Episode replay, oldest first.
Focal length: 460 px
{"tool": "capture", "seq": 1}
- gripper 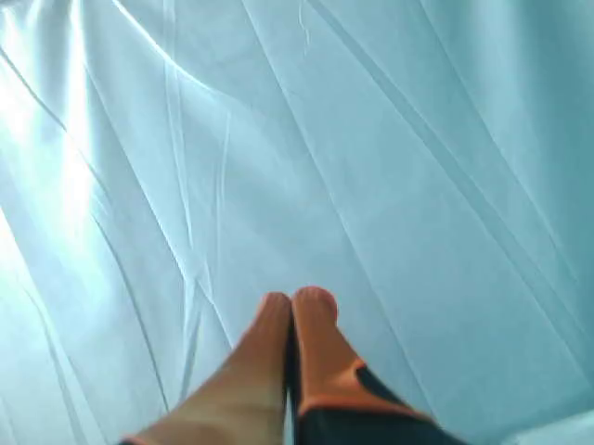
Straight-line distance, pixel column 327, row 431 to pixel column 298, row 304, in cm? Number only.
4.5
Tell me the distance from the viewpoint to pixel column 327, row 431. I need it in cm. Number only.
6.1
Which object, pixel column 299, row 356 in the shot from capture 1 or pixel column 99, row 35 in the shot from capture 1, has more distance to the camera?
pixel column 99, row 35 in the shot from capture 1
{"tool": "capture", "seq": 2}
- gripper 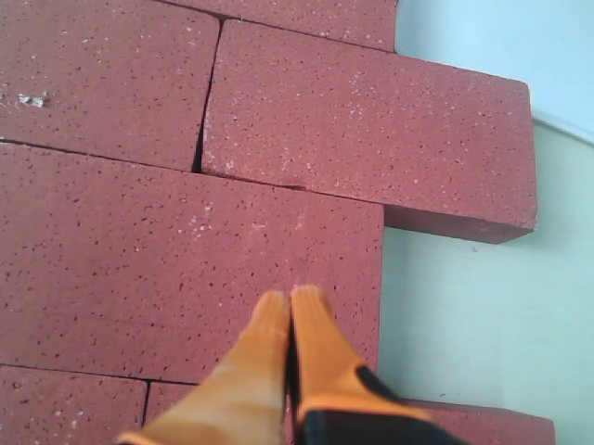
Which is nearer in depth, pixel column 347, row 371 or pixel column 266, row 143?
pixel column 347, row 371
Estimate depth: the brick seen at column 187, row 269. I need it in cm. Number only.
26.6
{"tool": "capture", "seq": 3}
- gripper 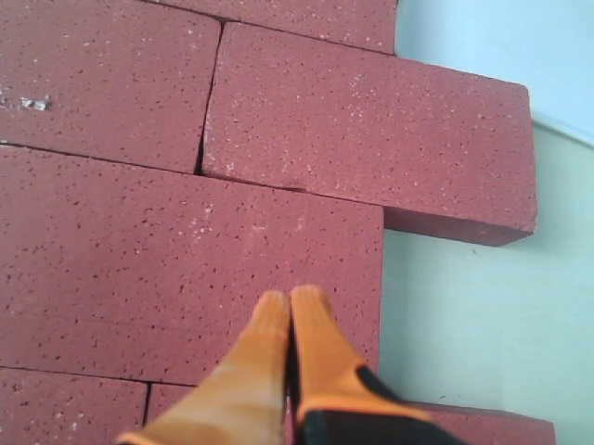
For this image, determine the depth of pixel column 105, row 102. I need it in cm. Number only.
28.9
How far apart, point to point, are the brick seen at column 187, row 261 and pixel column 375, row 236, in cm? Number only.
11.8
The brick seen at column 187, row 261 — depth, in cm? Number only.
26.8
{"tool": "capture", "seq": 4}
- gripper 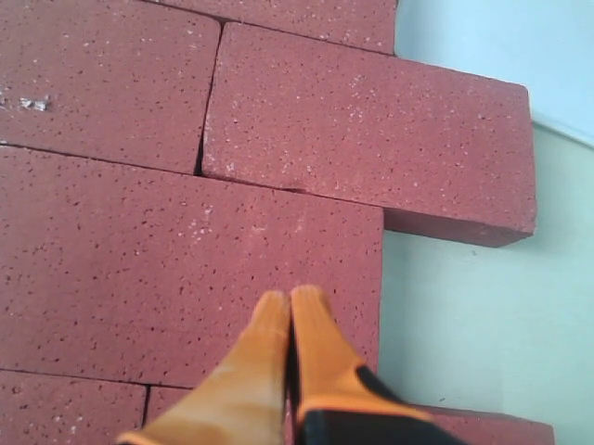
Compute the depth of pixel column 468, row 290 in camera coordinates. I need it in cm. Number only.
35.2
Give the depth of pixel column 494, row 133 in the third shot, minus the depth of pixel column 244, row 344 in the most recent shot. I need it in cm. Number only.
24.8
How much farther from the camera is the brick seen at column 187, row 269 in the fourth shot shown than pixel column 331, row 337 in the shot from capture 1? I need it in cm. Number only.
17.6
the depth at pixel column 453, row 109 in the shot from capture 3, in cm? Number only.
33.4
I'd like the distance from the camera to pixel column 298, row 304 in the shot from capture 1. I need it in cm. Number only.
10.6
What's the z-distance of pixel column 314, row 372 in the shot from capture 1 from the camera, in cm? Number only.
7.9
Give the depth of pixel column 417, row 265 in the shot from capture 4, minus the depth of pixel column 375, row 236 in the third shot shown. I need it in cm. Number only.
5.6
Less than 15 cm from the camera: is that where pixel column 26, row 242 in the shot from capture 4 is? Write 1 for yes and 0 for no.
0
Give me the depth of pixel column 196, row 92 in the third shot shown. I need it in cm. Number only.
30.2
